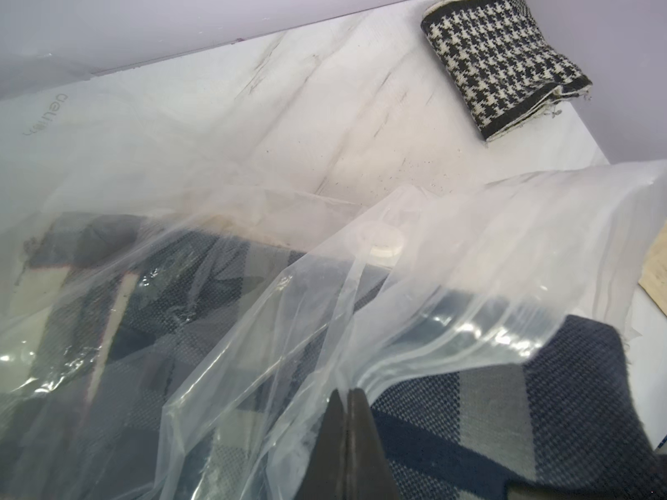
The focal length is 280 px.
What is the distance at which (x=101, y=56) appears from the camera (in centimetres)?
34.5

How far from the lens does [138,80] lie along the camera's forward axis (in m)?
0.34

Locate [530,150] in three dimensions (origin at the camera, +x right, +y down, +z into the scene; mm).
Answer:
(311, -147, 417)

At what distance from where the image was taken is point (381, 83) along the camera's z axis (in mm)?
399

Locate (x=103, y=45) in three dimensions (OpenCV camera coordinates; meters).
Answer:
(-0.263, -0.220, 0.336)

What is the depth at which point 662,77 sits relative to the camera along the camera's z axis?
42.1cm

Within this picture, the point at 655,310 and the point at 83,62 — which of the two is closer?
the point at 83,62

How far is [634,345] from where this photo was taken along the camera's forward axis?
0.37 m

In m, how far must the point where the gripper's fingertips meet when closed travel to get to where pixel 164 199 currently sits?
0.31

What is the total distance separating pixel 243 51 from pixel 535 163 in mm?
450

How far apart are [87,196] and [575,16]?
828 millimetres

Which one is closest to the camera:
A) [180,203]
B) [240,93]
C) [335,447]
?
[335,447]

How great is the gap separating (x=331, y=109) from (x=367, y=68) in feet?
0.29

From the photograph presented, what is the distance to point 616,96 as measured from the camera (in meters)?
0.48

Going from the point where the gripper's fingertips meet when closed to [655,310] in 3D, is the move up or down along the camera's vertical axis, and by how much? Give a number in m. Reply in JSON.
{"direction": "down", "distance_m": 0.036}

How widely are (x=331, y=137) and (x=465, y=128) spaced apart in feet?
0.68

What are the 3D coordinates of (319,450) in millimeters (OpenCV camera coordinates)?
(-3, 46, 69)

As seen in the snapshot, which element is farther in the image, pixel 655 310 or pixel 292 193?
pixel 655 310

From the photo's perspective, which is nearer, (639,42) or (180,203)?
(180,203)

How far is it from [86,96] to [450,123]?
0.46 meters

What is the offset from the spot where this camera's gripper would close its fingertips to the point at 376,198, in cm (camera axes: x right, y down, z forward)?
(5.0, -11.2, 26.4)

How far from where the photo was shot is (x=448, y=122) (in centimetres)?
40.4

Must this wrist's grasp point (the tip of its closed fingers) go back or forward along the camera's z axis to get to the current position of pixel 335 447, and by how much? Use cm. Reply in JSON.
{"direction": "back", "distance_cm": 2.6}

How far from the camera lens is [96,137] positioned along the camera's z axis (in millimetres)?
324

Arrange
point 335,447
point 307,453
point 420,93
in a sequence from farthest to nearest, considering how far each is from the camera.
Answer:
point 420,93 → point 307,453 → point 335,447

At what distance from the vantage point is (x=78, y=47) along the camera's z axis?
33.0cm

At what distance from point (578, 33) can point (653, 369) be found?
567mm
